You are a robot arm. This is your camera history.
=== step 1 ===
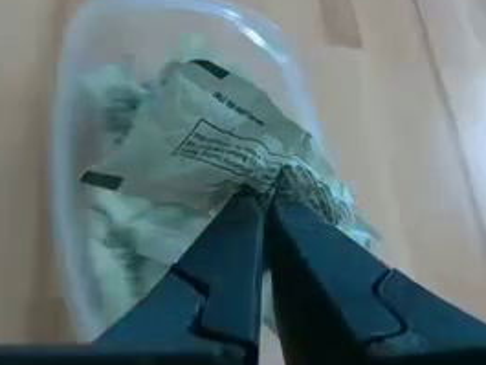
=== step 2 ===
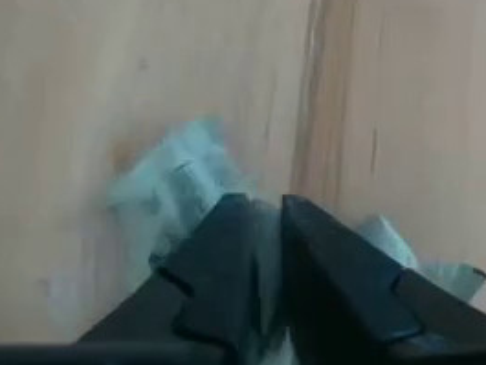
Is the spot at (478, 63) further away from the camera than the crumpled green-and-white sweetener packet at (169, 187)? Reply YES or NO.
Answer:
YES
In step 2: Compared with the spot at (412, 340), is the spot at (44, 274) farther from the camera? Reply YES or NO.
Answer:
YES
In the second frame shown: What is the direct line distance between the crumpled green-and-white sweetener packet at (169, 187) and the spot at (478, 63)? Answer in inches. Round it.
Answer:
A string stretched from the crumpled green-and-white sweetener packet at (169, 187) to the spot at (478, 63) would measure 3 in.
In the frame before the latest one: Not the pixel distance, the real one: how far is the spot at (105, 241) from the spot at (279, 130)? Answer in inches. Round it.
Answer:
The spot at (279, 130) lies at a distance from the spot at (105, 241) of about 4 in.
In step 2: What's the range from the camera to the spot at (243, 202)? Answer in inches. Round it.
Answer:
The spot at (243, 202) is at a depth of 4 in.
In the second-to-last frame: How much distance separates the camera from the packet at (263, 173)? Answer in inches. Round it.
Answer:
The distance from the camera to the packet at (263, 173) is 4 in.
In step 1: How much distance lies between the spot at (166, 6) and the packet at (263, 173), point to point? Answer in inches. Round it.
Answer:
As the crow flies, the spot at (166, 6) to the packet at (263, 173) is 6 in.
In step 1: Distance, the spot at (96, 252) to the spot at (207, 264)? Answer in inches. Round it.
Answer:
The distance of the spot at (96, 252) from the spot at (207, 264) is about 5 in.
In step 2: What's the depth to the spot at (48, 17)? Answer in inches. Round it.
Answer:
The distance between the lens and the spot at (48, 17) is 5 in.
